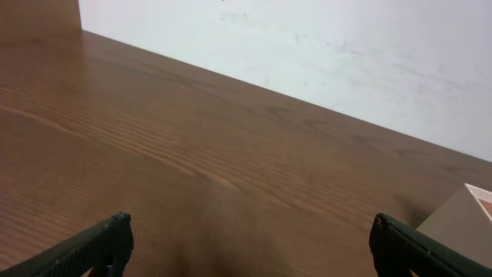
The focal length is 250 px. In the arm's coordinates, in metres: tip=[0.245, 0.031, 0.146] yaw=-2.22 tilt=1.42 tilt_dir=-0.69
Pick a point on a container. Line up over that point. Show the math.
Container: pixel (461, 219)
Where the gripper would land: below the picture
Error right in the picture ≈ 0.276 m
Error up in the picture ≈ 0.119 m
Picture right, in the arm's axes = (cos(yaw), sin(yaw)) = (cos(-2.22), sin(-2.22)) = (-0.605, -0.797)
Picture up, in the arm's axes = (-sin(yaw), cos(yaw)) = (0.797, -0.605)
Move = error right × picture right + error up × picture up = 0.276 × (-0.605, -0.797) + 0.119 × (0.797, -0.605) = (-0.072, -0.292) m
Goal = tip + move = (0.245, 0.031) + (-0.072, -0.292) = (0.173, -0.261) m
Distance to move = √((-0.072)² + (-0.292)²) = 0.301 m
Already lined up (within 0.02 m)? 0.301 ≥ 0.02, so no
